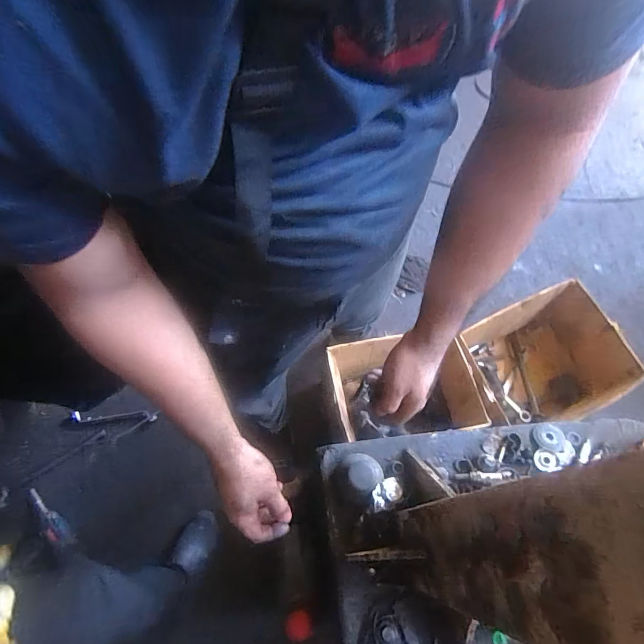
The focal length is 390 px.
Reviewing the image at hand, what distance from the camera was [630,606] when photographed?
0.546 ft

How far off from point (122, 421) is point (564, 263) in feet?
6.040

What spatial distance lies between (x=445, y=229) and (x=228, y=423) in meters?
0.309

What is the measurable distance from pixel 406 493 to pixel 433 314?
298mm

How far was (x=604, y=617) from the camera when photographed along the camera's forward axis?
0.180m

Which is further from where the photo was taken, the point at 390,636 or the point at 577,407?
the point at 577,407

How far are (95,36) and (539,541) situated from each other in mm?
328

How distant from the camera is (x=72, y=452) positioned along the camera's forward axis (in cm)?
111.2

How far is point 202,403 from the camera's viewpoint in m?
0.393

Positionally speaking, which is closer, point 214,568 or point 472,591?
point 472,591

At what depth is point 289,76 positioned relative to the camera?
0.708ft

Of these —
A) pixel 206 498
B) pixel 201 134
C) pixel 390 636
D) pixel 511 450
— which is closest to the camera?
pixel 201 134

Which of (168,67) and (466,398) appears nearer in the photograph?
(168,67)

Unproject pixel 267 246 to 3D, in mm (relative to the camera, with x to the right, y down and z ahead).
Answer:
(-43, -56, 302)

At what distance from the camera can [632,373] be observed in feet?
3.795

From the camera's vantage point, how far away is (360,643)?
50.5 centimetres

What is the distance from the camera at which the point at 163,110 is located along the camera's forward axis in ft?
0.596

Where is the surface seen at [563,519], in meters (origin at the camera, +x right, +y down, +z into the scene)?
(0.125, 0.105, 0.208)

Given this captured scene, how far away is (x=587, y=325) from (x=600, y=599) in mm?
1330

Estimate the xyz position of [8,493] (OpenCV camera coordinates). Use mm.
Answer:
(-905, 495, 1023)

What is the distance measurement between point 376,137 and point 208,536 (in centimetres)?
104.6

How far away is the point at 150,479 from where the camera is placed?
1.132 meters

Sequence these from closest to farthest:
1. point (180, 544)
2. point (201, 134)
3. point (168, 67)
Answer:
point (168, 67), point (201, 134), point (180, 544)
